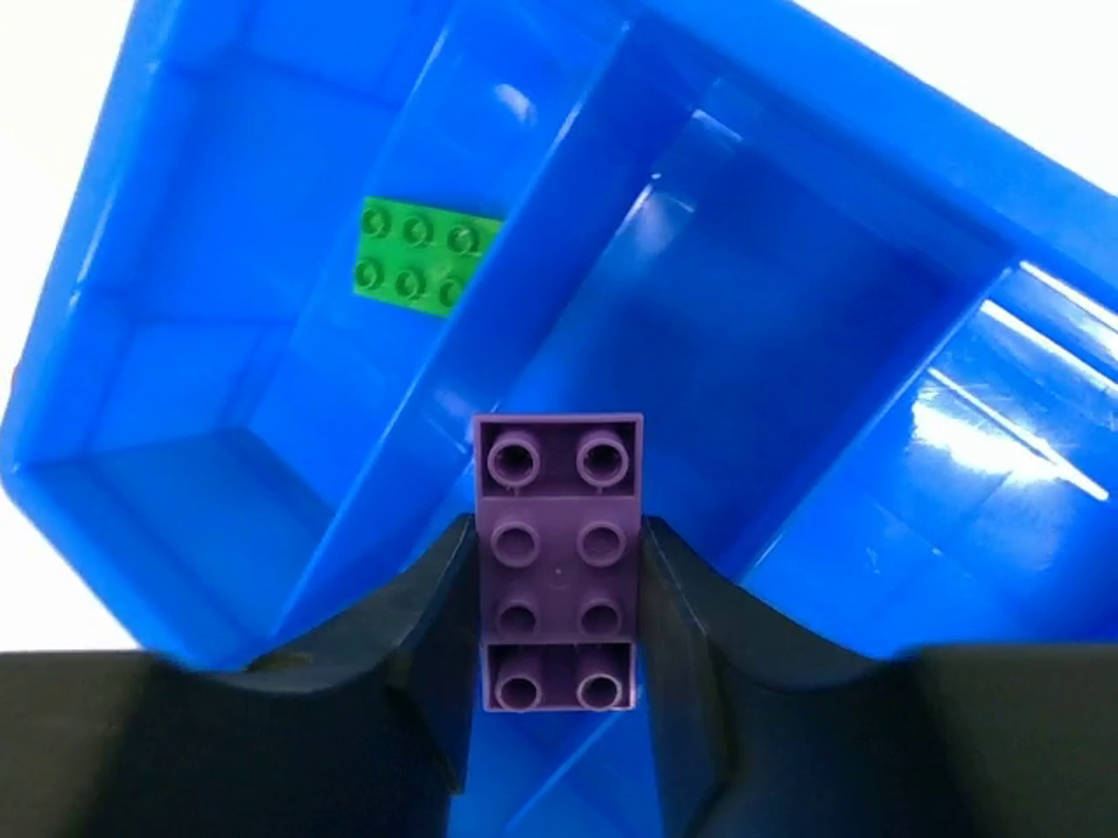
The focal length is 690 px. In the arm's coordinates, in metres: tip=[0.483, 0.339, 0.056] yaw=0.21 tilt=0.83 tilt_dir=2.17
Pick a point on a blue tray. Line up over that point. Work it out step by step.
Blue tray: pixel (766, 248)
Where the gripper would land: (558, 527)
Gap right in the image ~ 0.035 m
Gap up in the image ~ 0.064 m
Image right, in the arm's axes = (cos(yaw), sin(yaw)) = (cos(0.21), sin(0.21)) = (0.978, 0.208)
Image up, in the arm's axes = (-sin(yaw), cos(yaw)) = (-0.208, 0.978)
Move = gap right * image right + gap up * image up = 0.035 * (0.978, 0.208) + 0.064 * (-0.208, 0.978) = (0.021, 0.070) m
Goal = tip + move = (0.483, 0.339) + (0.021, 0.070) = (0.504, 0.409) m
Length of the move = sqrt(0.021**2 + 0.070**2) = 0.073 m
Lined up before the move (within 0.02 m)? 0.073 >= 0.02, so no
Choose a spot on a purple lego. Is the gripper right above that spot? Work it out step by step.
Purple lego: pixel (556, 475)
Where the gripper would land: (558, 527)
Gap right in the image ~ 0.004 m
Gap up in the image ~ 0.013 m
Image right, in the arm's axes = (cos(yaw), sin(yaw)) = (cos(0.21), sin(0.21)) = (0.978, 0.208)
Image up, in the arm's axes = (-sin(yaw), cos(yaw)) = (-0.208, 0.978)
Move = gap right * image right + gap up * image up = 0.004 * (0.978, 0.208) + 0.013 * (-0.208, 0.978) = (0.001, 0.014) m
Goal = tip + move = (0.483, 0.339) + (0.001, 0.014) = (0.484, 0.353) m
Length of the move = sqrt(0.001**2 + 0.014**2) = 0.014 m
Lined up (within 0.02 m)? 0.014 < 0.02, so yes
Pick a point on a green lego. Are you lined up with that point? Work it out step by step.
Green lego: pixel (421, 254)
Where the gripper would land: (558, 527)
Gap right in the image ~ -0.065 m
Gap up in the image ~ 0.068 m
Image right, in the arm's axes = (cos(yaw), sin(yaw)) = (cos(0.21), sin(0.21)) = (0.978, 0.208)
Image up, in the arm's axes = (-sin(yaw), cos(yaw)) = (-0.208, 0.978)
Move = gap right * image right + gap up * image up = -0.065 * (0.978, 0.208) + 0.068 * (-0.208, 0.978) = (-0.078, 0.053) m
Goal = tip + move = (0.483, 0.339) + (-0.078, 0.053) = (0.405, 0.392) m
Length of the move = sqrt((-0.078)**2 + 0.053**2) = 0.094 m
Lined up (within 0.02 m)? 0.094 >= 0.02, so no
